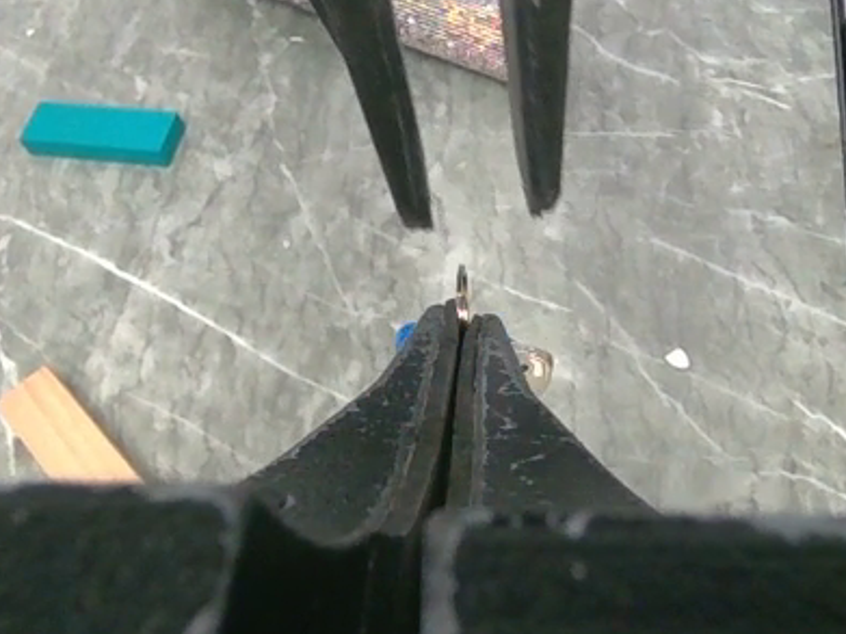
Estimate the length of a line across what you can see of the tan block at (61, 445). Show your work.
Actual span ≈ 2.7 cm
Edges: (37, 466), (94, 420)
Span in pixels = √((94 - 37)² + (466 - 420)²) = 73 px
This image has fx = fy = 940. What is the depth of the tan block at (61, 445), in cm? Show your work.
Depth = focal length · actual span / span in pixels = 940 · 2.7 / 73 = 34.8 cm
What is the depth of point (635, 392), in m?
0.378
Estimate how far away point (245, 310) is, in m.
0.410
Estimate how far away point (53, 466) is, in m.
0.361
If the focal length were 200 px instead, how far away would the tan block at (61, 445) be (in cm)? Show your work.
Depth = focal length · actual span / span in pixels = 200 · 2.7 / 73 = 7.4 cm
